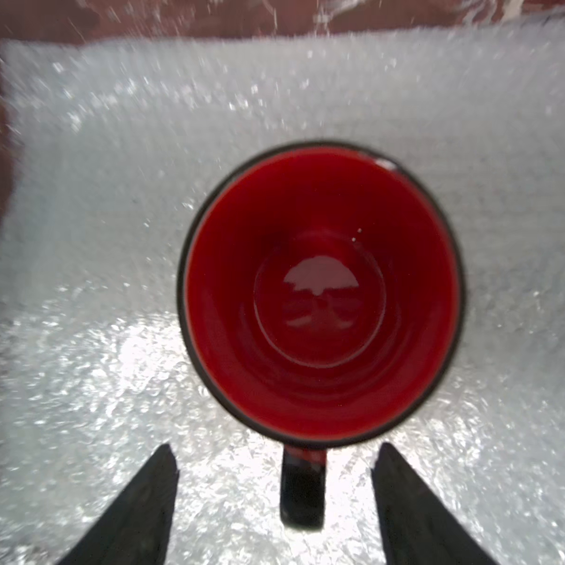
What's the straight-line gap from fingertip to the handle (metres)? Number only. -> 0.017
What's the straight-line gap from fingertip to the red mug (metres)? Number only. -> 0.095
